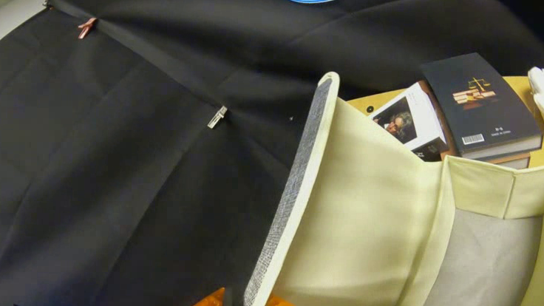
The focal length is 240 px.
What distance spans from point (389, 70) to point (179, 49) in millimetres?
715

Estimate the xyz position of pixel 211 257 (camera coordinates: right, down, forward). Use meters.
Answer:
(-0.216, 0.427, 0.773)

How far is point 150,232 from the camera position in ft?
2.214

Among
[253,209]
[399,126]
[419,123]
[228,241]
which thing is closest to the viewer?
[419,123]

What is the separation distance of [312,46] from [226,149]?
53.4cm

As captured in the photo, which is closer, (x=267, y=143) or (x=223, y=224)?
(x=223, y=224)

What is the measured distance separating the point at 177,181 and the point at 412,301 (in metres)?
0.772

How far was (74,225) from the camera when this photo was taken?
531 millimetres

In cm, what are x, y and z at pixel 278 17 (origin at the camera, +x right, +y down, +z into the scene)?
(3.2, -46.5, 61.2)

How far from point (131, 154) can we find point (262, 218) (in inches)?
22.55

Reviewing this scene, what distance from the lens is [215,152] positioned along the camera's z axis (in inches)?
35.26

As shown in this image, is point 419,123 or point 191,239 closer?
point 419,123

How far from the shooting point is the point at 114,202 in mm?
632

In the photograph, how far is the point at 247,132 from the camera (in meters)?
0.997

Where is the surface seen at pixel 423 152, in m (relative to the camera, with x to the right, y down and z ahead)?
(0.268, -0.013, 0.372)

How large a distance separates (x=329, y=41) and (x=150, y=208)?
819mm

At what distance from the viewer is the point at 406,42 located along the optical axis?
0.542 meters

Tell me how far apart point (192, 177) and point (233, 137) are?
0.825ft

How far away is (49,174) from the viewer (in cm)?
51.8

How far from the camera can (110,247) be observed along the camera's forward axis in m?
0.580

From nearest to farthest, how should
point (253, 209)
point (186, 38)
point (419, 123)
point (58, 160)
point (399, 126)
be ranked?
point (419, 123)
point (399, 126)
point (58, 160)
point (186, 38)
point (253, 209)

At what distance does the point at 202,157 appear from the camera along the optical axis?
0.860 metres
